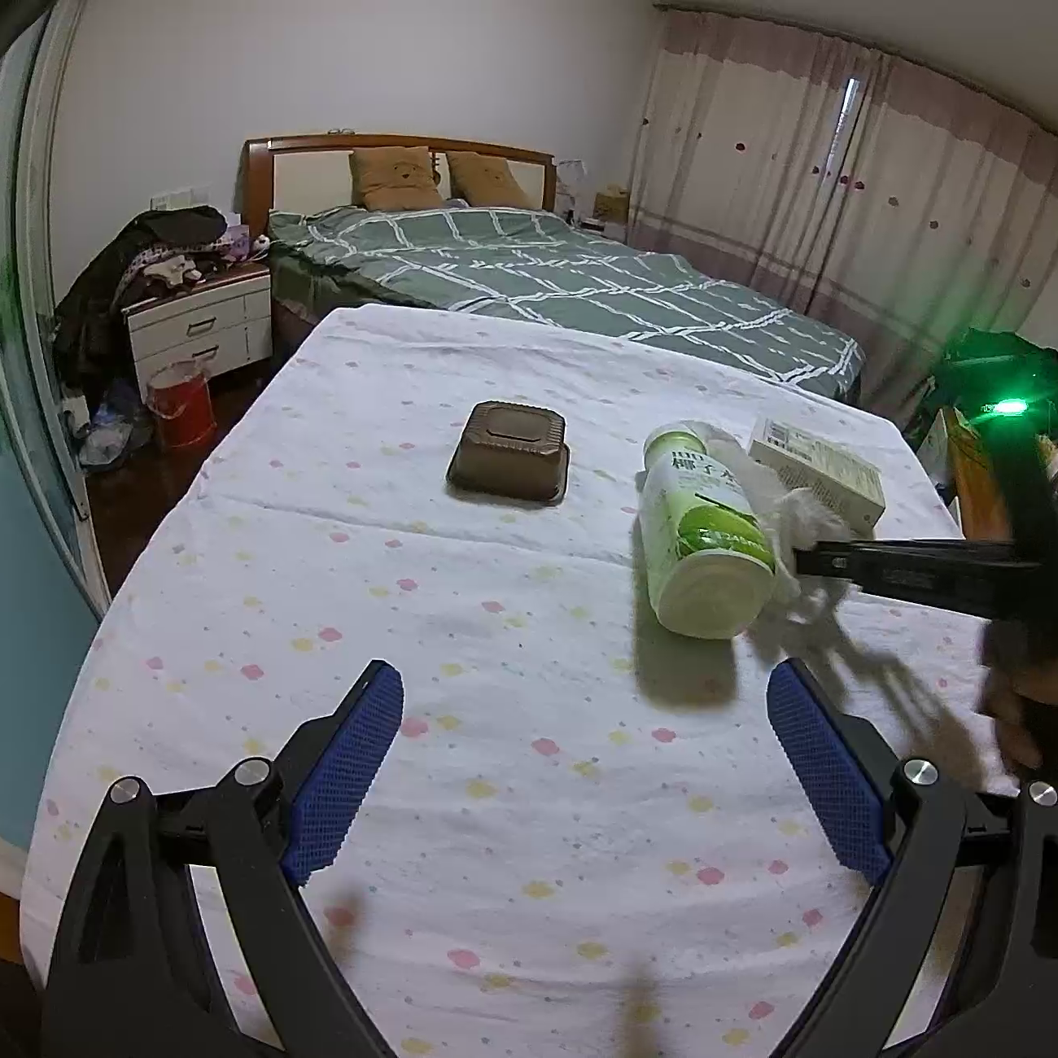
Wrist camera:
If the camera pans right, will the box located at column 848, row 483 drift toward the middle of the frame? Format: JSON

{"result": "yes"}

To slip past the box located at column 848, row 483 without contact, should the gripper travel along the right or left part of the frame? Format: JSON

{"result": "left"}

